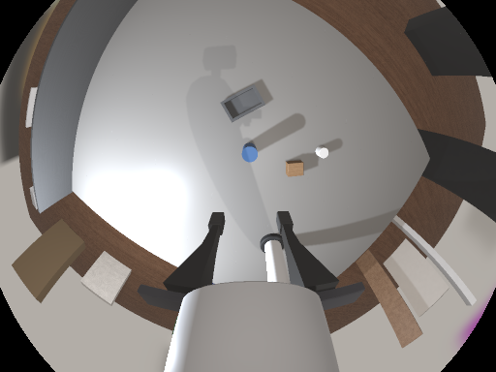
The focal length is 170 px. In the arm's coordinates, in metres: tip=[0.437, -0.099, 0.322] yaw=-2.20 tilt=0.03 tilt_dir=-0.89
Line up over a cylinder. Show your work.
Cylinder: at (249, 152)
Going straight down, the gripper lands at: (248, 155)
Error right in the image: about 0.001 m
Error up in the image: about 0.007 m
Image right, in the arm's axes = (cos(yaw), sin(yaw)) = (cos(-2.20), sin(-2.20)) = (-0.589, -0.808)
Image up, in the arm's axes = (-sin(yaw), cos(yaw)) = (0.808, -0.589)
Move = error right * image right + error up * image up = 0.001 * (-0.589, -0.808) + 0.007 * (0.808, -0.589) = (0.005, -0.005) m
Goal = tip + move = (0.437, -0.099) + (0.005, -0.005) = (0.442, -0.104) m
Length of the move = sqrt(0.005^2 + (-0.005)^2) = 0.007 m
Lined up before moving (within 0.02 m)? 0.007 < 0.02, so yes
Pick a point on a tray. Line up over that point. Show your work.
Tray: at (242, 103)
Going straight down, the gripper lands at: (248, 155)
Error right in the image: about -0.014 m
Error up in the image: about 0.132 m
Image right, in the arm's axes = (cos(yaw), sin(yaw)) = (cos(-2.20), sin(-2.20)) = (-0.589, -0.808)
Image up, in the arm's axes = (-sin(yaw), cos(yaw)) = (0.808, -0.589)
Move = error right * image right + error up * image up = -0.014 * (-0.589, -0.808) + 0.132 * (0.808, -0.589) = (0.115, -0.066) m
Goal = tip + move = (0.437, -0.099) + (0.115, -0.066) = (0.552, -0.165) m
Length of the move = sqrt(0.115^2 + (-0.066)^2) = 0.133 m
Lined up before moving (within 0.02 m)? 0.133 >= 0.02, so no
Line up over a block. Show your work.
Block: at (294, 168)
Going straight down, the gripper lands at: (248, 155)
Error right in the image: about 0.125 m
Error up in the image: about -0.045 m
Image right, in the arm's axes = (cos(yaw), sin(yaw)) = (cos(-2.20), sin(-2.20)) = (-0.589, -0.808)
Image up, in the arm's axes = (-sin(yaw), cos(yaw)) = (0.808, -0.589)
Move = error right * image right + error up * image up = 0.125 * (-0.589, -0.808) + (-0.045) * (0.808, -0.589) = (-0.110, -0.074) m
Goal = tip + move = (0.437, -0.099) + (-0.110, -0.074) = (0.327, -0.173) m
Length of the move = sqrt((-0.110)^2 + (-0.074)^2) = 0.133 m
Lined up before moving (within 0.02 m)? 0.133 >= 0.02, so no
